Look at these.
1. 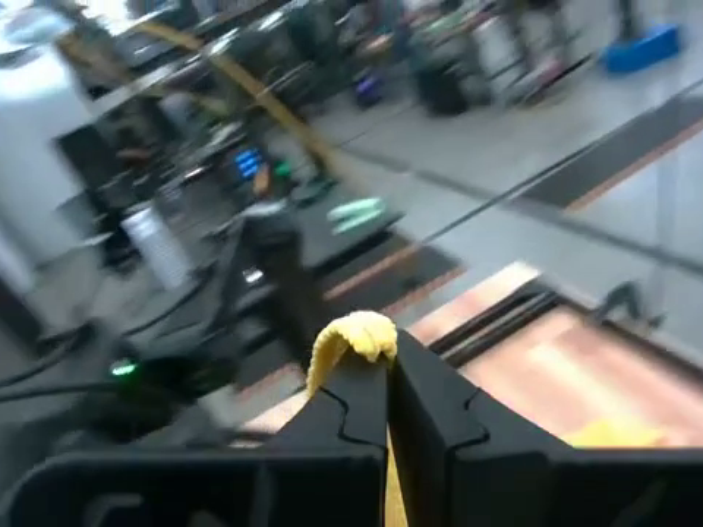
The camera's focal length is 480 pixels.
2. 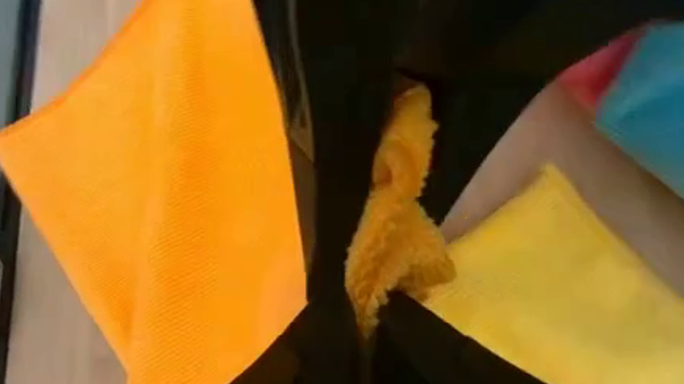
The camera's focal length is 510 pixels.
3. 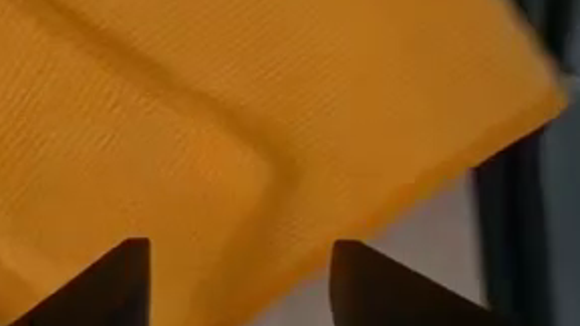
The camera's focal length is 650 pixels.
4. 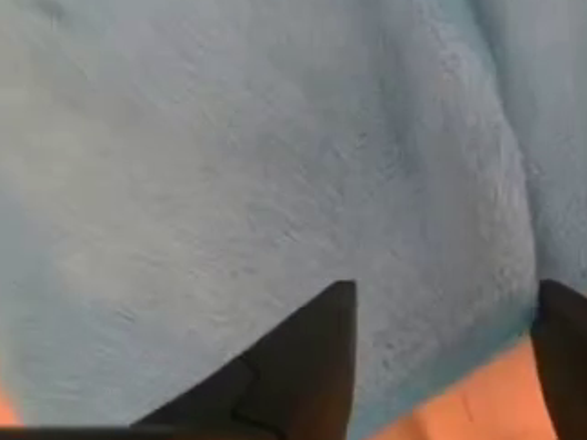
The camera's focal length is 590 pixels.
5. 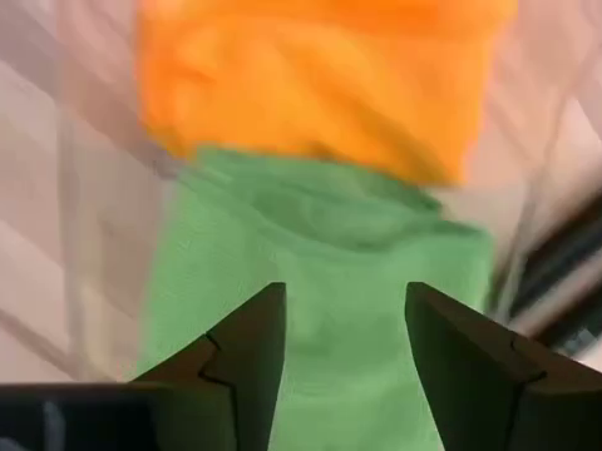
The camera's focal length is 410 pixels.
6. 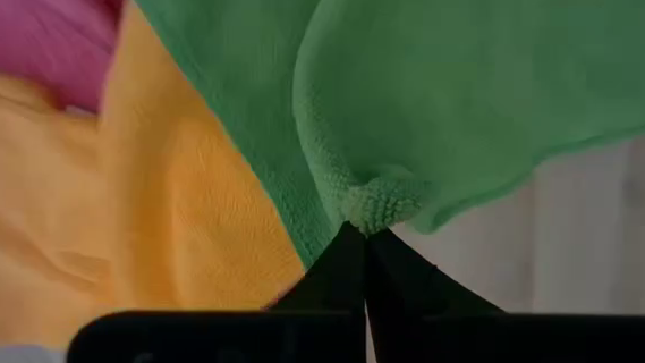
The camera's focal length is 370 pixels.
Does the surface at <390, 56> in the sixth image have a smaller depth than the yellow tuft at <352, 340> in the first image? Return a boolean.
False

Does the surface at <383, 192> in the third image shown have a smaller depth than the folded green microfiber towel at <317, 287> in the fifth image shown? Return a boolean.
True

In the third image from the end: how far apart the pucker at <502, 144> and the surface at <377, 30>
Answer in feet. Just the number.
0.1

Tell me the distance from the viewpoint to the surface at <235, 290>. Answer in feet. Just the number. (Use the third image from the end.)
0.5

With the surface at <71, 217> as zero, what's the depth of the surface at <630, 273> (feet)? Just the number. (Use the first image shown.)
-4.7

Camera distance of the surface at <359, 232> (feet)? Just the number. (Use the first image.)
3.8

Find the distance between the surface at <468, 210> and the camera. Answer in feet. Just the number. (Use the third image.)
0.6

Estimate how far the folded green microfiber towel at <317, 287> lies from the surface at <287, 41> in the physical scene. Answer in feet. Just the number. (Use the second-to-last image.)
0.4

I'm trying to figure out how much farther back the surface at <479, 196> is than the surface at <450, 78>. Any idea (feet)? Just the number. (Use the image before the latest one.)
0.2

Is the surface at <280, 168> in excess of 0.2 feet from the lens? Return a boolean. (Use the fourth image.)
True

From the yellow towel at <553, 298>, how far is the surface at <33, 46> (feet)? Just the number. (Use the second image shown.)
1.1

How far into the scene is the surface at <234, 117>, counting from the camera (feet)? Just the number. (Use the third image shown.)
0.5

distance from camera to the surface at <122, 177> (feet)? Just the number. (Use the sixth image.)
0.5

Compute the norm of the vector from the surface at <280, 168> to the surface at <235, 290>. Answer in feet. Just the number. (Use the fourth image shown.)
0.1

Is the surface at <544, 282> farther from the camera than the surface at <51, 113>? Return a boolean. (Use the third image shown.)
True

